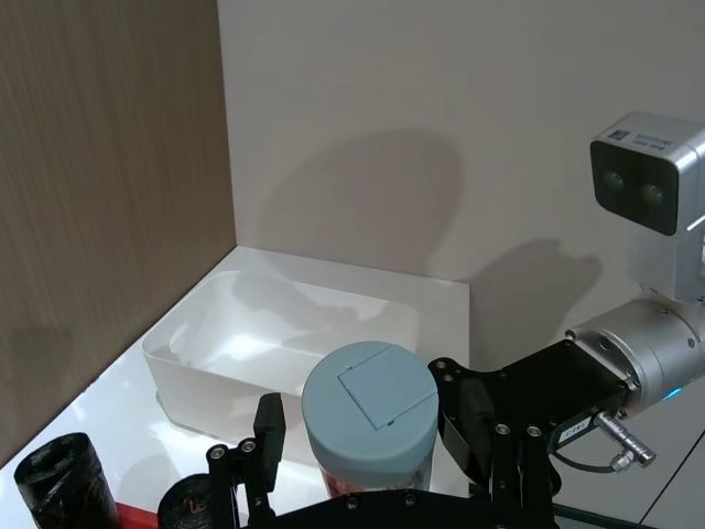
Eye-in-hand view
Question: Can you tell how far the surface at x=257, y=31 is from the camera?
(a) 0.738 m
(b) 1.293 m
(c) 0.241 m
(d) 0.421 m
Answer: (a)

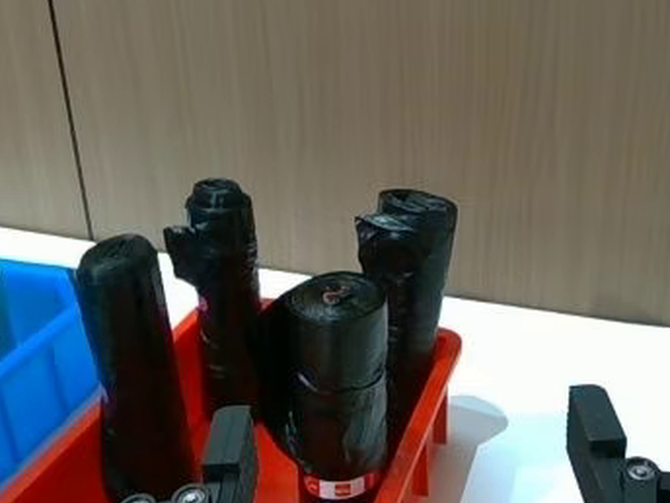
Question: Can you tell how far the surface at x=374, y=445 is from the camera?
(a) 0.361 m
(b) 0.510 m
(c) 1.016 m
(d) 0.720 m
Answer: (a)

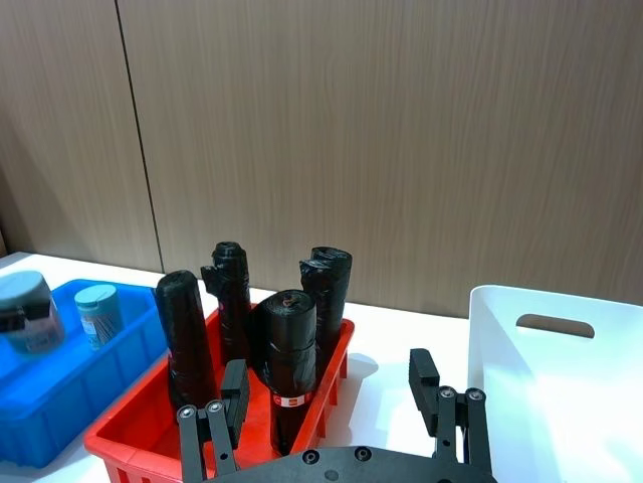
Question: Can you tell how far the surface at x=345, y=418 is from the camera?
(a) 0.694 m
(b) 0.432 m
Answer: (b)

